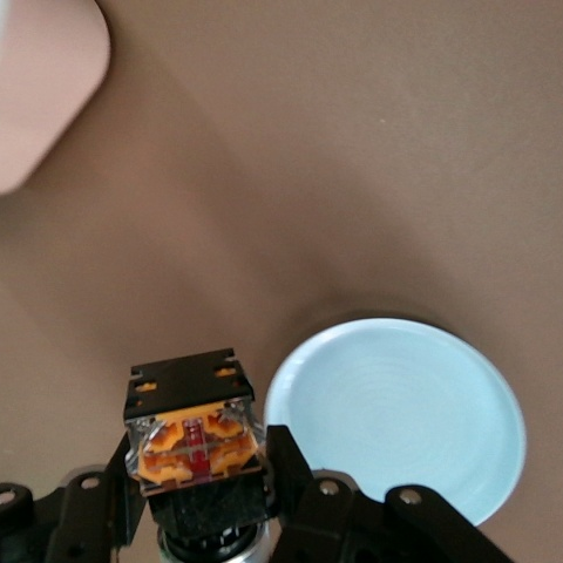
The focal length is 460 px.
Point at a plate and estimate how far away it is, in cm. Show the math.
Pixel: (392, 404)
Endpoints: (288, 355), (521, 469)
Size in the image = sqrt((521 - 288)**2 + (469 - 355)**2) = 259 px
Actual size ~ 18.3 cm
Depth = focal length * actual size / size in the image = 460 * 18.3 / 259 = 32.5 cm
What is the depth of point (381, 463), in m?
0.363
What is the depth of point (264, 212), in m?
0.349
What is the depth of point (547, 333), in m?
0.307
